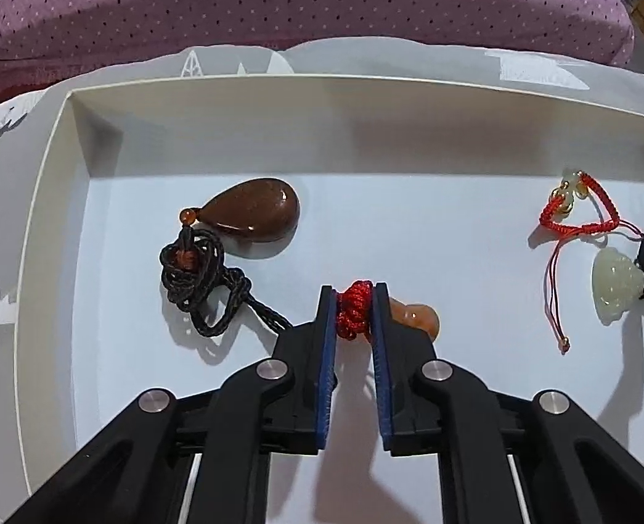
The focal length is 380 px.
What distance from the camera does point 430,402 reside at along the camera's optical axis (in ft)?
0.244

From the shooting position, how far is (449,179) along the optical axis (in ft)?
0.509

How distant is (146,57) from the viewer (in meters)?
0.718

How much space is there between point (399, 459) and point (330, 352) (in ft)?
0.224

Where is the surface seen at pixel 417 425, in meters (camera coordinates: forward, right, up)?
(0.068, 0.018, -0.033)

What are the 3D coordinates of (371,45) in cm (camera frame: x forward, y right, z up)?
(17.8, 2.5, 11.4)

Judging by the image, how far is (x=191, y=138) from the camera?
144mm

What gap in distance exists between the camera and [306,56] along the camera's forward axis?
173mm

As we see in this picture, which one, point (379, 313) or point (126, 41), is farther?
point (126, 41)

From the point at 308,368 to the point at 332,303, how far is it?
0.032 m

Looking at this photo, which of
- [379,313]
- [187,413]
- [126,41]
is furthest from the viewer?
[126,41]

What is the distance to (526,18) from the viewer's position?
2.125ft

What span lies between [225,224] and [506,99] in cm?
12.3

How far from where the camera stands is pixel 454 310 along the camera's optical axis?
142mm

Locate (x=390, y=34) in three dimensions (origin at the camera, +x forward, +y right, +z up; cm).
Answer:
(71.9, 14.6, 49.5)

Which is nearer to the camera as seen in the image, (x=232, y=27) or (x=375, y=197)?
(x=375, y=197)

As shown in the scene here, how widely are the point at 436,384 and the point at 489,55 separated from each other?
19.1cm

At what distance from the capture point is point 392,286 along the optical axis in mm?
143

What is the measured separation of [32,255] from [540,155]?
0.714ft

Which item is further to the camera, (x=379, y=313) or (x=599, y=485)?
(x=379, y=313)

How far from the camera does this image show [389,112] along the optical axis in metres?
0.138

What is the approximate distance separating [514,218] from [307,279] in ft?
0.308

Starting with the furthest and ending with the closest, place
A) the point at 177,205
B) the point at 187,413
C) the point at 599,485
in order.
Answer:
the point at 177,205
the point at 187,413
the point at 599,485
